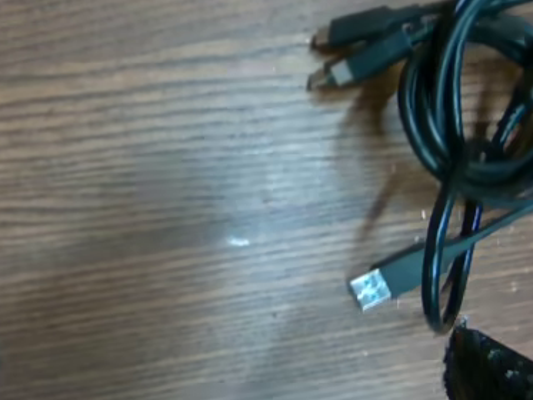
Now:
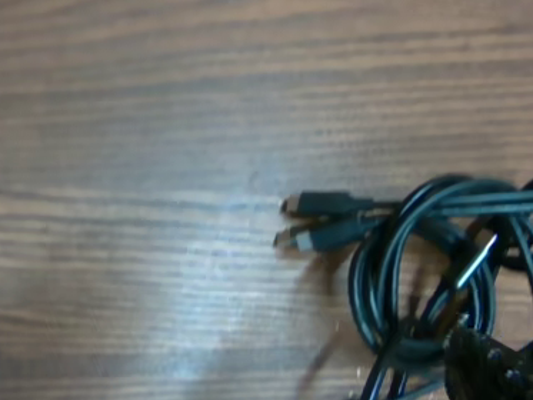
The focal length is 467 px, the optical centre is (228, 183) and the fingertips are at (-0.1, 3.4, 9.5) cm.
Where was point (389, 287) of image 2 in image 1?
[450, 100]
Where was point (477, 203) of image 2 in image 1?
out of view
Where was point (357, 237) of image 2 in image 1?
[404, 53]
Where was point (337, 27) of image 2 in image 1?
out of view
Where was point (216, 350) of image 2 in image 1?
[259, 212]
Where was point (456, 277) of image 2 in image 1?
[532, 86]
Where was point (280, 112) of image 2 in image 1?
out of view
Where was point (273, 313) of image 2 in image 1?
[318, 164]
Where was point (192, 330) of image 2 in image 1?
[230, 195]
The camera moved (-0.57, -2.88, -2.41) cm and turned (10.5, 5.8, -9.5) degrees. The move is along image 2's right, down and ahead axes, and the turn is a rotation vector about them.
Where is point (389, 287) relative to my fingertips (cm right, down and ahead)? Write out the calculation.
Match in image 1: (450, 100)
Lens distortion: small
Without the rotation = (450, 100) rotated by (-10.5, -5.8, 9.5) degrees = (396, 220)
Disparity in y = 220 − 287 = -67 px
Pixels from centre = 220 − 183 = 37 px
Depth = (focal length × move down − pixels from centre × move ahead) / disparity = (467 × (-2.88) − 37 × (-2.41)) / (-67) = (-1344.96 − (-89.17)) / (-67) = -1255.79 / (-67) = 18.7 cm
Right of the camera = (x − centre x) × depth / focal length = (389 − 228) × 18.7 / 467 = 6.4 cm
Down from the camera = (y − centre y) × depth / focal length = (287 − 183) × 18.7 / 467 = 4.2 cm
Offset = (right, down, depth) − fingertips = (6.4, 4.2, 18.7) − (-0.1, 3.4, 9.5) = (6.5, 0.8, 9.2) cm
If I closed now, would that point be between the fingertips? no
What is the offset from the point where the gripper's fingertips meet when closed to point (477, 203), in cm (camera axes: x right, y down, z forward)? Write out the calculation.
Match in image 1: out of view, so can't triangulate
Estimated depth ≈ 18.8 cm
Right of the camera = (x − centre x) × depth / focal length = (477 − 228) × 18.8 / 467 = 10.0 cm
Down from the camera = (y − centre y) × depth / focal length = (203 − 183) × 18.8 / 467 = 0.8 cm
Offset = (right, down, depth) − fingertips = (10.0, 0.8, 18.8) − (-0.1, 3.4, 9.5) = (10.1, -2.6, 9.3) cm
If I closed now, would that point be between the fingertips? no
